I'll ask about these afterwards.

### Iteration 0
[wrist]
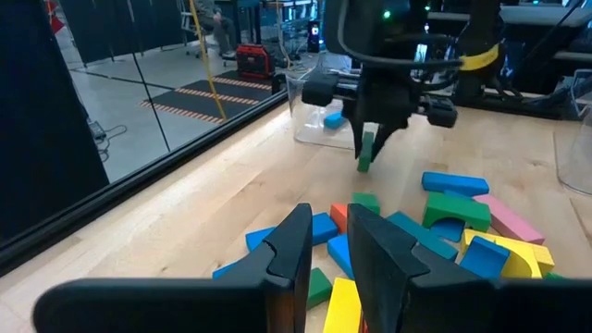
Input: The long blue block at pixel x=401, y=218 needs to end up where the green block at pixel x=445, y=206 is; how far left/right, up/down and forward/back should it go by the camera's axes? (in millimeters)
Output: 43 millimeters right, 13 millimeters up, 7 millimeters back

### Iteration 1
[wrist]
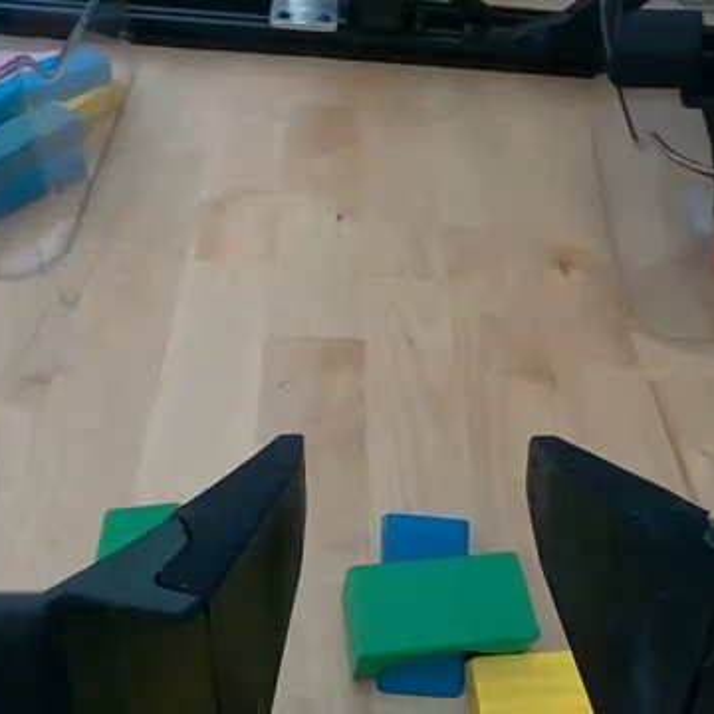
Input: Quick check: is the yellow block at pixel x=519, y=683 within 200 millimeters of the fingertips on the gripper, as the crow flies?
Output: yep
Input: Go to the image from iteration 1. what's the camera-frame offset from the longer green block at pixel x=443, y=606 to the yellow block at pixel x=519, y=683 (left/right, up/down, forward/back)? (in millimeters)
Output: 25 millimeters right, 26 millimeters down, 0 millimeters back
